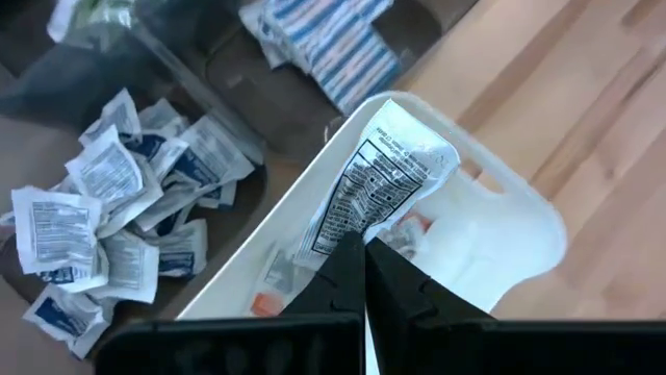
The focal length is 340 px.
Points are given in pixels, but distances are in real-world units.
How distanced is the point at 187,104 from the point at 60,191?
0.326 ft

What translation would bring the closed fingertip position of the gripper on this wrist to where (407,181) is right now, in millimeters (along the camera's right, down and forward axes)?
(13, -22, 1)

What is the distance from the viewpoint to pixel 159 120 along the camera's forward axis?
0.793 feet

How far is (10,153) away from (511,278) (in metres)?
0.341

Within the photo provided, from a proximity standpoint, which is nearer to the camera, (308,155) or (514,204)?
(514,204)

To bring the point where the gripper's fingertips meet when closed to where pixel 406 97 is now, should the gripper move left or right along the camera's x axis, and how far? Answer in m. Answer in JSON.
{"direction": "right", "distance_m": 0.029}

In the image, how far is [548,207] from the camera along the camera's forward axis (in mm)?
181

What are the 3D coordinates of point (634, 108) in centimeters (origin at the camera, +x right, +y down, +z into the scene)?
(25.2, -6.9, 28.2)

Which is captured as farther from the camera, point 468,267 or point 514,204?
point 468,267

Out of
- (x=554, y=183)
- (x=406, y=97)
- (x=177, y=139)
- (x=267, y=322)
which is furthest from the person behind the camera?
(x=554, y=183)

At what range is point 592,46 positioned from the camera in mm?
287

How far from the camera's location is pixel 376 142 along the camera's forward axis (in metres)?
0.112

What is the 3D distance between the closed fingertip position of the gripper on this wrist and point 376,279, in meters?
0.026

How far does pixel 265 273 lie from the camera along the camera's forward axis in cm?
24.1

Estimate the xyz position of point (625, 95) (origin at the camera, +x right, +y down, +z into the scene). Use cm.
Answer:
(24.6, -8.1, 28.3)

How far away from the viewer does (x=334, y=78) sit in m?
0.252

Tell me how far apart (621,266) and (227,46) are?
0.357 m

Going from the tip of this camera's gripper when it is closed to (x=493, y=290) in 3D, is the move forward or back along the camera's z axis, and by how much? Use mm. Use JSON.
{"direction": "forward", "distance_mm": 95}

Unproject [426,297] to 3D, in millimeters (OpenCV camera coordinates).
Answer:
(18, 21, 66)

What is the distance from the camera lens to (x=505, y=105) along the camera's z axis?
27.6 centimetres

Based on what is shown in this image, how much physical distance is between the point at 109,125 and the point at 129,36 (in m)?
0.062

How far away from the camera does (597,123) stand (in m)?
0.278

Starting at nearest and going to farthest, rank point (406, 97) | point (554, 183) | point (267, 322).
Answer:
point (267, 322) → point (406, 97) → point (554, 183)

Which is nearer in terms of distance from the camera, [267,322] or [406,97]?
[267,322]

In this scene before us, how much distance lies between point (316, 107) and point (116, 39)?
134 millimetres

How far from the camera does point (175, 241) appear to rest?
0.232 meters

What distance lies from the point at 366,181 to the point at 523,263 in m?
0.139
